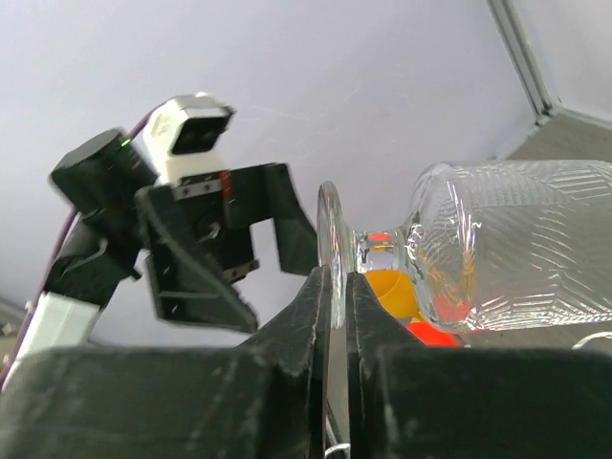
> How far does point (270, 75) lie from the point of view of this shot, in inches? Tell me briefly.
Seen from the camera, point (270, 75) lies at a depth of 28 inches.
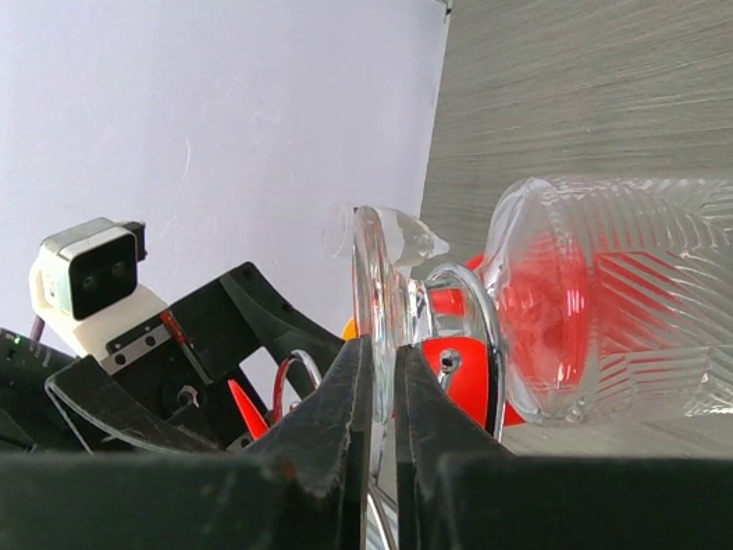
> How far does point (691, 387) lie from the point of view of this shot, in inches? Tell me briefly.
Seen from the camera, point (691, 387) lies at a depth of 5 inches.
